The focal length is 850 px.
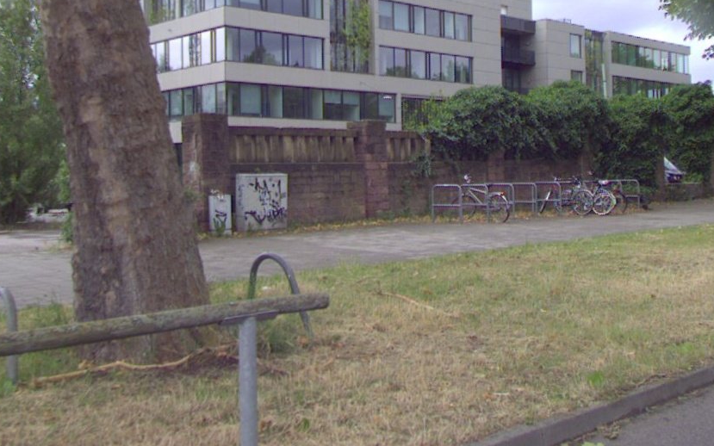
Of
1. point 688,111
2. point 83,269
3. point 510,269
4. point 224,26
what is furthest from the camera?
point 224,26

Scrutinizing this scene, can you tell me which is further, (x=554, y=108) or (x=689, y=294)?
(x=554, y=108)

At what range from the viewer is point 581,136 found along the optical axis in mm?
25920

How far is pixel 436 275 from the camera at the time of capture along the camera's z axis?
10832mm

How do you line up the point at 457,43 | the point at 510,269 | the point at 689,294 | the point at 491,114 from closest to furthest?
the point at 689,294 < the point at 510,269 < the point at 491,114 < the point at 457,43

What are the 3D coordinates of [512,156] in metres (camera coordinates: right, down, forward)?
(4.40, -1.84, 24.53)

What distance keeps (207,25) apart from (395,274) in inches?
2044

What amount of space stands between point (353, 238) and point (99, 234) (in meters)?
10.4

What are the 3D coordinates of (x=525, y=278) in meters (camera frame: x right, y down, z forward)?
(1.99, 0.62, 10.32)

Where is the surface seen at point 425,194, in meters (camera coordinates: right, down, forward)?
(1.73, -0.73, 21.86)

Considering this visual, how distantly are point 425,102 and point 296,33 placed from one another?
1492 cm

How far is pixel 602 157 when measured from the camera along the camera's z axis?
27.5 m

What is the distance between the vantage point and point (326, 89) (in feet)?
215

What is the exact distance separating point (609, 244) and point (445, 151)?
27.9ft

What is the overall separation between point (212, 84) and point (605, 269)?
51404 mm

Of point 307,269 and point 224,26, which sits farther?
point 224,26

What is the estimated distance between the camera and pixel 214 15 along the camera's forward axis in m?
59.1

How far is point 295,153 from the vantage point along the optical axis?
63.1 feet

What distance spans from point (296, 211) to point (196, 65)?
4460 centimetres

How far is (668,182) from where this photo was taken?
103 ft

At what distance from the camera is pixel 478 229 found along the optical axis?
17902mm

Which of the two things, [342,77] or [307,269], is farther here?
[342,77]

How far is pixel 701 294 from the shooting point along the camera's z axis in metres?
8.87
